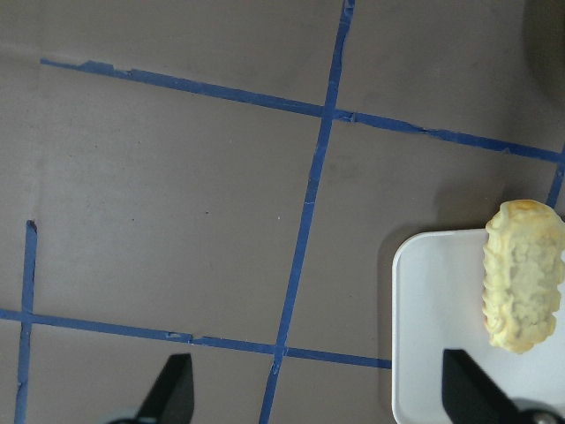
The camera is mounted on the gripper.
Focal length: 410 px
If only the right half of the picture were kept, would the part of the plate at pixel (438, 271) be cropped out? no
If something struck the plate at pixel (438, 271) on its left as seen in the photo, would the plate at pixel (438, 271) move toward the edge or the middle of the frame? the edge
